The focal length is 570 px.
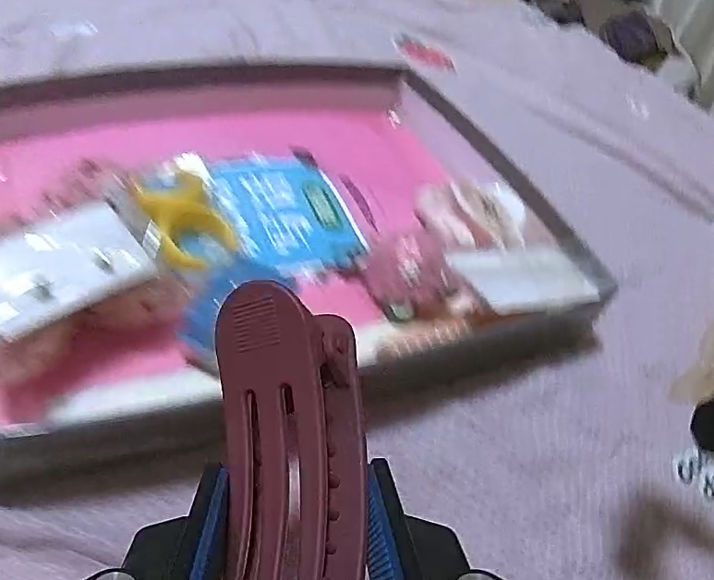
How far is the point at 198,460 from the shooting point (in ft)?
0.62

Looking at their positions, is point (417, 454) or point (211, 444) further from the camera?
point (417, 454)

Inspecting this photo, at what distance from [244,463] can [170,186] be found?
0.622 feet

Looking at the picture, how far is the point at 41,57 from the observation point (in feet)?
1.12

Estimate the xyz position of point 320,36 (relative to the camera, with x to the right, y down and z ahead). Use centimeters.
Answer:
(-2.8, -22.4, 46.7)

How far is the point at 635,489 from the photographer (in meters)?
0.23

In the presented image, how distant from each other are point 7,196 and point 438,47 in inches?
16.75

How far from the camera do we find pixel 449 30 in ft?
1.89

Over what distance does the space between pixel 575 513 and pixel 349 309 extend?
13.5 cm

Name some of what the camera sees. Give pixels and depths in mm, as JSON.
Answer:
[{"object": "dark red hair clip", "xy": [284, 550], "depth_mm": 96}, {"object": "pink floor", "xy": [70, 378], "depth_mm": 192}]

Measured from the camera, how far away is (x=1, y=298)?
0.550 feet

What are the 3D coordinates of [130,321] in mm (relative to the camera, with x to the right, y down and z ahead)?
(-84, 11, 201)

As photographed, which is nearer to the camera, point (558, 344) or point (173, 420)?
point (173, 420)

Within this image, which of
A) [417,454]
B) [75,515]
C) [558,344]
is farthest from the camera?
[558,344]

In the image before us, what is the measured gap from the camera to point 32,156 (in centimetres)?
27.6

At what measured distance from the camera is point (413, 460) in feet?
0.70

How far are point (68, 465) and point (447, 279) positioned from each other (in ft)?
0.55

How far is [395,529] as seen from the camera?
0.302 ft
